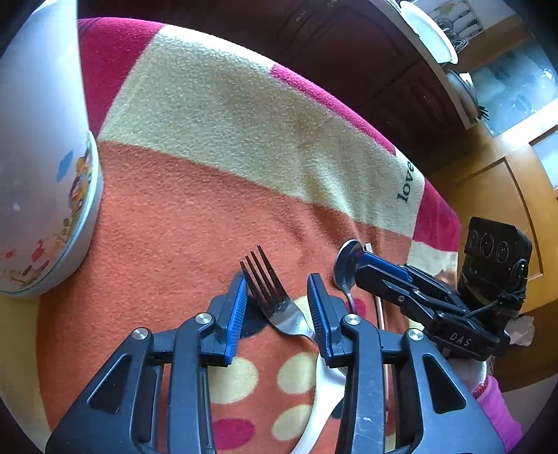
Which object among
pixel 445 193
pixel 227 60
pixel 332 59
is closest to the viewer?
pixel 227 60

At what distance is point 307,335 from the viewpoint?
133 mm

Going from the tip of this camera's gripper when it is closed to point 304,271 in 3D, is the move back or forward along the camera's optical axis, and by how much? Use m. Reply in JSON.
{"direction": "forward", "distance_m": 0.024}

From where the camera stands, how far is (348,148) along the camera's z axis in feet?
0.58

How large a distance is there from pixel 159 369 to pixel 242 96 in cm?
16.6

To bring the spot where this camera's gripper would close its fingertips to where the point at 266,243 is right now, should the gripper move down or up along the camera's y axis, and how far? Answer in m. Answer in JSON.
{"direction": "up", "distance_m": 0.025}

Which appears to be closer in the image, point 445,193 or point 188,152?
point 188,152

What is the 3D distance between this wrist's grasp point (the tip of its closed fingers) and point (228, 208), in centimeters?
5.7

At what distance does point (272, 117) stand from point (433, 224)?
29.5 centimetres

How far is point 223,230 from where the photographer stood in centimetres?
13.1

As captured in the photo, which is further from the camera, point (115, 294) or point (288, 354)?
point (288, 354)

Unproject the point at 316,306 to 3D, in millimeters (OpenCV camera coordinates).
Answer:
(19, 36, 95)

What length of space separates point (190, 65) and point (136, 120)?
5.3cm

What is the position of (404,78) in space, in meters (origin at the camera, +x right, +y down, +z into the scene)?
(0.519, -0.608, 0.594)

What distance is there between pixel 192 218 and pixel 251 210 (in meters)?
0.04

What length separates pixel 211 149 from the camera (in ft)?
0.43

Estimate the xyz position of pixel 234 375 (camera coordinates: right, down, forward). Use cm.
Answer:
(-2.5, 8.5, 10.3)

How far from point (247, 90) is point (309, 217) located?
108 mm

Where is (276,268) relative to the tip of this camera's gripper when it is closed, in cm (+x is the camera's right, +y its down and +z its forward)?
(0.0, -0.9, 1.2)

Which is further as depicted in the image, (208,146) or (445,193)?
(445,193)

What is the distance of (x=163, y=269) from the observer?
10.5cm

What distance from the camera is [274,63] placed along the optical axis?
5.34 inches

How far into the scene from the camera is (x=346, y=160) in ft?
0.59

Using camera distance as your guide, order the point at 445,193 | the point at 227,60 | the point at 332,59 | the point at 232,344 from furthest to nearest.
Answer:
the point at 445,193
the point at 332,59
the point at 227,60
the point at 232,344

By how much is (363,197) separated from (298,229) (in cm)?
8.5

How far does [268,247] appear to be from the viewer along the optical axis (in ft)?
0.47

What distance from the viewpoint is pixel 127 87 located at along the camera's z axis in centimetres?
9.3
